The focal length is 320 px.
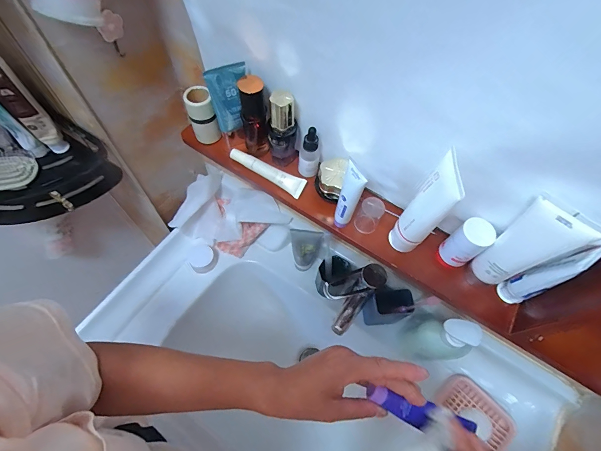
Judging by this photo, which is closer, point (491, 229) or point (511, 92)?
point (511, 92)

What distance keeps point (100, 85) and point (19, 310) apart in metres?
0.305

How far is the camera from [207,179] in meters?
0.663

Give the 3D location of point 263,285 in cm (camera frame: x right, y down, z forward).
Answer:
(-8.1, 13.2, 70.3)

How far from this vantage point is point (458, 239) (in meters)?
0.374

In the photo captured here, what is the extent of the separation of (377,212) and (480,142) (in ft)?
0.462

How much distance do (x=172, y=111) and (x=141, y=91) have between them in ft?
0.235

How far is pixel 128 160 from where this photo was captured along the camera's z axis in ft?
1.806

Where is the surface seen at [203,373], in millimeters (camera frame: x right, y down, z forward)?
(-103, 157, 339)

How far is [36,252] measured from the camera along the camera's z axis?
26.24 inches

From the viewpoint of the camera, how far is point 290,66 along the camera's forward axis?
0.376 m

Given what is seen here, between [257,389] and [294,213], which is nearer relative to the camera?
[257,389]

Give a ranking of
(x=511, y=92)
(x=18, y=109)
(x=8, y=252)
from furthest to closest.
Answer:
(x=8, y=252), (x=18, y=109), (x=511, y=92)

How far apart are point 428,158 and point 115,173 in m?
0.503

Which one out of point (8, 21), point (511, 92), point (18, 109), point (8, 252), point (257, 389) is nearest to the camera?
point (511, 92)

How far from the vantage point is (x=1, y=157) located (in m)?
0.529

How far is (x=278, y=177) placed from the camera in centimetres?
45.0

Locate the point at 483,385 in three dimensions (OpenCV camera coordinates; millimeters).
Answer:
(358, 313, 625)

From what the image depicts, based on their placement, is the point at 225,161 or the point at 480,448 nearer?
the point at 480,448

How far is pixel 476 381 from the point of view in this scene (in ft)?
2.068

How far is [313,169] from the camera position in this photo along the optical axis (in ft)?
1.471

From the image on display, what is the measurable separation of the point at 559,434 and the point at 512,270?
1.345 feet

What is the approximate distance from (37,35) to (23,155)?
263mm
